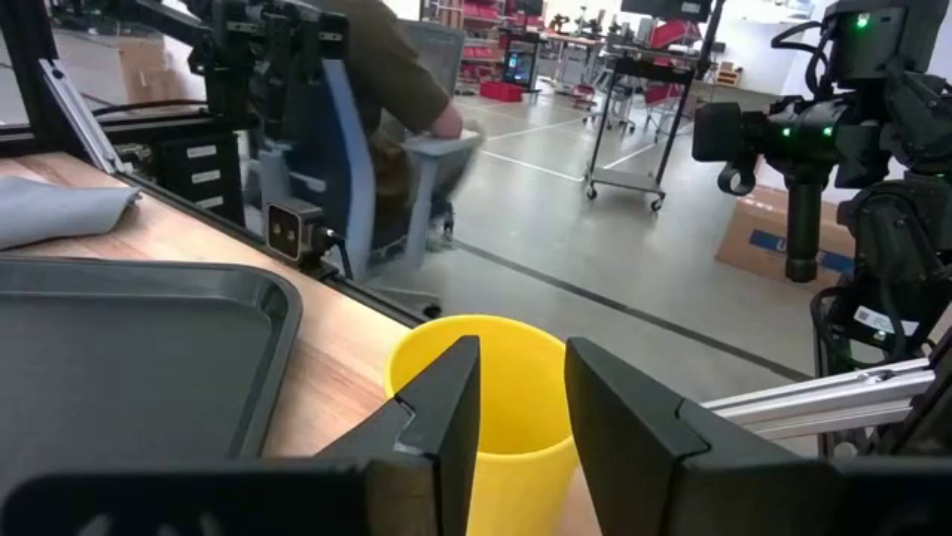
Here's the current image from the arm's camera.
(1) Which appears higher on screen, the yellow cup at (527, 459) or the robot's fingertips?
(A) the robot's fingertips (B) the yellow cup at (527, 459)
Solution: (A) the robot's fingertips
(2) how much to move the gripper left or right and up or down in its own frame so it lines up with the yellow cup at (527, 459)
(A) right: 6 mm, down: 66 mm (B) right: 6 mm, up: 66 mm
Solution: (A) right: 6 mm, down: 66 mm
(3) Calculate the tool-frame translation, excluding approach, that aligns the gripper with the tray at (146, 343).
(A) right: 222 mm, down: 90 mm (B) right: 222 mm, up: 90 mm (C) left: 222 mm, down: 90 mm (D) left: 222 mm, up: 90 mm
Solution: (C) left: 222 mm, down: 90 mm
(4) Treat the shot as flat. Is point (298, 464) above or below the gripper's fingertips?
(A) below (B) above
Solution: (A) below
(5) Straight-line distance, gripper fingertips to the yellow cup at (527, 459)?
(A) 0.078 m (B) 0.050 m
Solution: (A) 0.078 m
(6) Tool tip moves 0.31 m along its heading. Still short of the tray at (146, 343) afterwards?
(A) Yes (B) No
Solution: (B) No
